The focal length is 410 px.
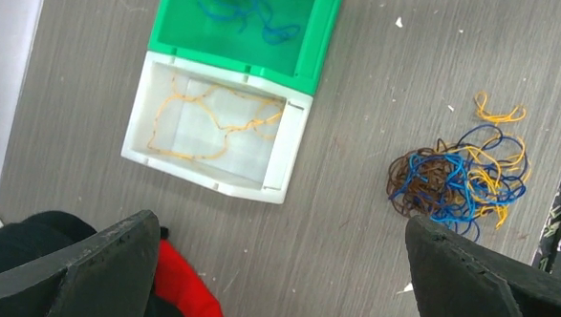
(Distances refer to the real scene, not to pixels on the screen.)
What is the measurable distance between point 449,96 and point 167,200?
0.355m

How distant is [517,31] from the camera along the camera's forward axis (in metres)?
0.401

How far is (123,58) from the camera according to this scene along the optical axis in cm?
56.0

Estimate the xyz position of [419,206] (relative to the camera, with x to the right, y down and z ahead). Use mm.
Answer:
(134, 47, 394)

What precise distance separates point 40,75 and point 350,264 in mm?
516

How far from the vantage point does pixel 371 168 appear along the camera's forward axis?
44.4 centimetres

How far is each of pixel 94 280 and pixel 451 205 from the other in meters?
0.342

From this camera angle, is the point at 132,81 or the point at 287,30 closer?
the point at 287,30

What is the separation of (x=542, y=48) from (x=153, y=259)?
41.4 centimetres

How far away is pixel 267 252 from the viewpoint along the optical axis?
0.481 metres

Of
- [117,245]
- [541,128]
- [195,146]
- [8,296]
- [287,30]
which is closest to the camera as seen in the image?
[8,296]

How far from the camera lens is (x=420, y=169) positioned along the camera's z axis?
38.2 centimetres

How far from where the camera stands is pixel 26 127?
61.6cm

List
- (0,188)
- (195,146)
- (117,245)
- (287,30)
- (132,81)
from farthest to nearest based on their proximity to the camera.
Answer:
1. (0,188)
2. (132,81)
3. (195,146)
4. (287,30)
5. (117,245)

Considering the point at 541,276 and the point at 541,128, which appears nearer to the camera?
the point at 541,276

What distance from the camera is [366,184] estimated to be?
1.461ft

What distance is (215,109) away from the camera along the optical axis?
1.663 ft

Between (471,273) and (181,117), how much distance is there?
46.8 centimetres

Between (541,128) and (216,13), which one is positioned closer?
(541,128)

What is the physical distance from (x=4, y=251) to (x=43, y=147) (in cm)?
40.5

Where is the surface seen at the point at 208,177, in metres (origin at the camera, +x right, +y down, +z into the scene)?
(-0.074, 0.019, 0.428)

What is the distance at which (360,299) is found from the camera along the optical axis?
44.3 centimetres

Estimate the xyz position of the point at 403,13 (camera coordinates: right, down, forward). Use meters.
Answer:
(0.131, -0.154, 0.439)
